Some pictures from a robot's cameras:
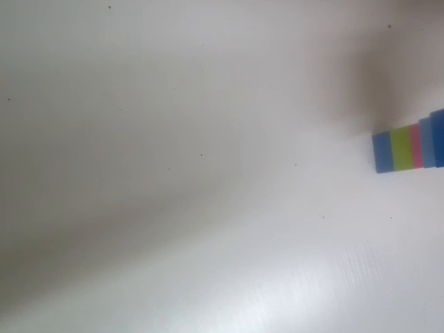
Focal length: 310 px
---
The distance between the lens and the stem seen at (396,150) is 8.6in.
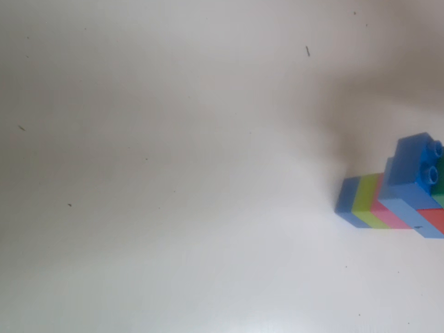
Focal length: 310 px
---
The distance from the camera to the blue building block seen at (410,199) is 7.0in.
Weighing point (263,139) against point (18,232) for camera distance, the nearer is point (18,232).
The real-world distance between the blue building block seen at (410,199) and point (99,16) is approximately 8.1in.
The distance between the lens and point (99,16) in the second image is 7.6in.
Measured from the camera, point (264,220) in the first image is 8.0in away.
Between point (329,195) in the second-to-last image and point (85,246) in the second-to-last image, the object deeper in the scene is point (329,195) in the second-to-last image.
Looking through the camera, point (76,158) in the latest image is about 7.1in away.
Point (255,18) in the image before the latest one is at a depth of 8.5in.
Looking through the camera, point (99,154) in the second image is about 7.2in away.
